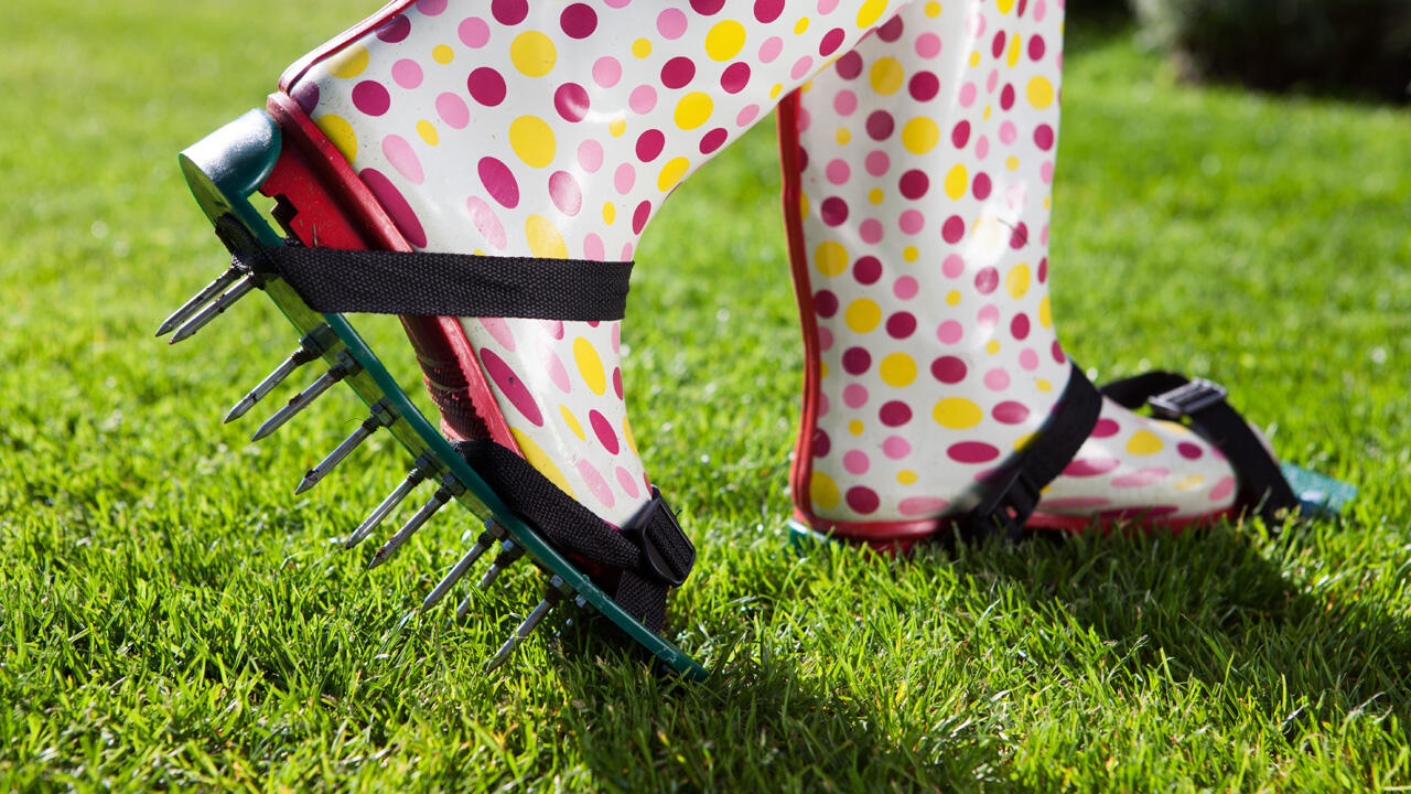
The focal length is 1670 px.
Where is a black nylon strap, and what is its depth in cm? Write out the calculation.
Position in the image: (444, 282)
Opposite edges: (238, 263), (625, 294)
Span in pixels = sqrt((625 - 238)^2 + (294 - 263)^2) = 388 px
Actual span: about 15.1 cm
Distance from the camera = focal length * actual span / span in pixels = 1670 * 15.1 / 388 = 65.0 cm
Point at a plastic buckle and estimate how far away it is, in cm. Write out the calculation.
Position in the image: (659, 537)
Opposite edges: (653, 486), (681, 583)
Span in pixels = sqrt((681 - 653)^2 + (583 - 486)^2) = 101 px
Actual span: about 4.4 cm
Distance from the camera = focal length * actual span / span in pixels = 1670 * 4.4 / 101 = 72.8 cm
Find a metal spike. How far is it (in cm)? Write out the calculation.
Position in the image: (308, 396)
Opposite edges: (250, 440), (353, 361)
Span in pixels = sqrt((353 - 250)^2 + (440 - 361)^2) = 130 px
Actual span: about 5.0 cm
Distance from the camera = focal length * actual span / span in pixels = 1670 * 5.0 / 130 = 64.2 cm
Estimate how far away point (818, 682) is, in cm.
71.2
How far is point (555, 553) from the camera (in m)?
0.675
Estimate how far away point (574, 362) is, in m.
0.697
